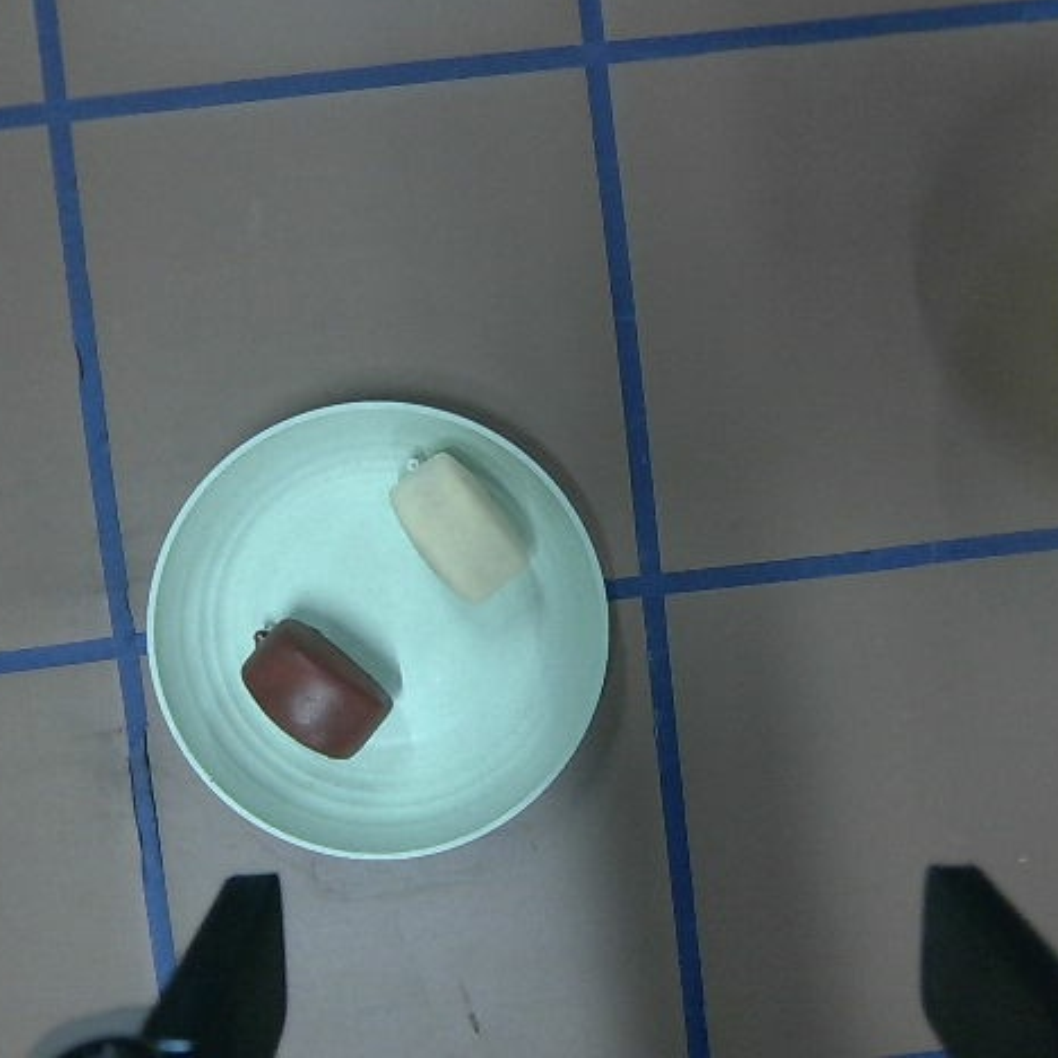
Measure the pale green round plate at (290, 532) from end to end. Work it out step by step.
True size ≈ 20.0 cm
Edge pixels: (148, 630), (606, 630)
Size in pixels = 606 - 148 = 458 px
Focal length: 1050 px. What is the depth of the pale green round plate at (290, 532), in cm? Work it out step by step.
Distance = focal length * true size / size in pixels = 1050 * 20.0 / 458 = 45.9 cm
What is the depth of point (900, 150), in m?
0.47
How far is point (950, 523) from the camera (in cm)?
48.3
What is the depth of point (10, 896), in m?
0.48
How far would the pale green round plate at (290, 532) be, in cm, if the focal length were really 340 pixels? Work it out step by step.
Distance = focal length * true size / size in pixels = 340 * 20.0 / 458 = 14.8 cm
